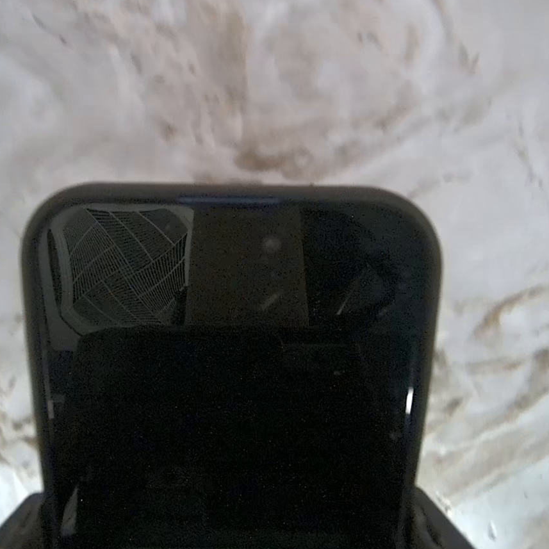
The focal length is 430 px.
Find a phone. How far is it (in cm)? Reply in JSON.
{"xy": [230, 313], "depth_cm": 7.9}
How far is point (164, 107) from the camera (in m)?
0.136
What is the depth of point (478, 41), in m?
0.130
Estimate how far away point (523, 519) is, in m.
0.140
